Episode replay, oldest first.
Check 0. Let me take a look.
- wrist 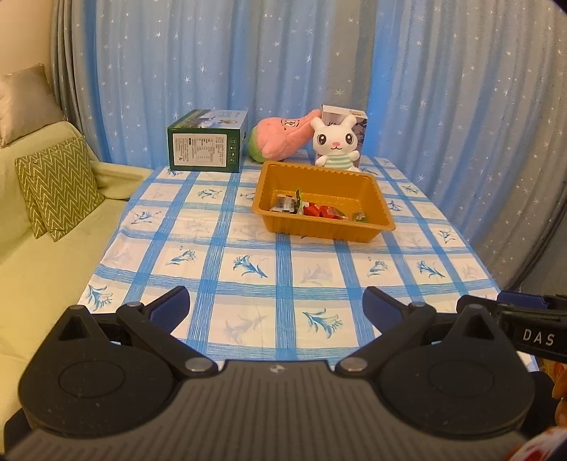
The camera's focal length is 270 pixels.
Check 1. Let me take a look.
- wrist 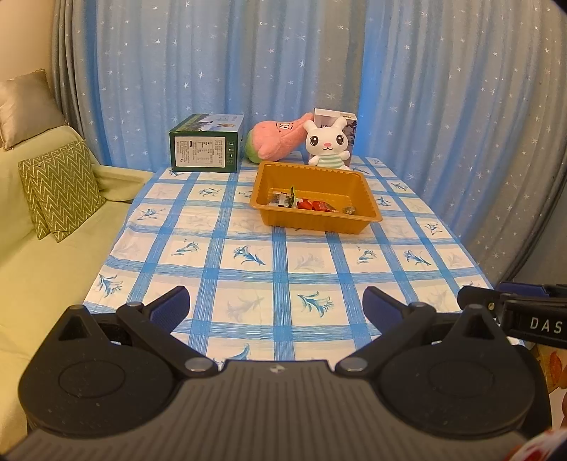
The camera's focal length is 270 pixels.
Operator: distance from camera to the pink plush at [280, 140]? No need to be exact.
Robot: 0.80 metres
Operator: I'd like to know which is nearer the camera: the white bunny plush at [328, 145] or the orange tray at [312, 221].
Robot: The orange tray
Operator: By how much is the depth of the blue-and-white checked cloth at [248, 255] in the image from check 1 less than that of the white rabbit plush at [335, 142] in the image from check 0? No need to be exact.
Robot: 0.18 metres
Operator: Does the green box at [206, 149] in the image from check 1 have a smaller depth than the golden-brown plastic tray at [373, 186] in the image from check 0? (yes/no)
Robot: No
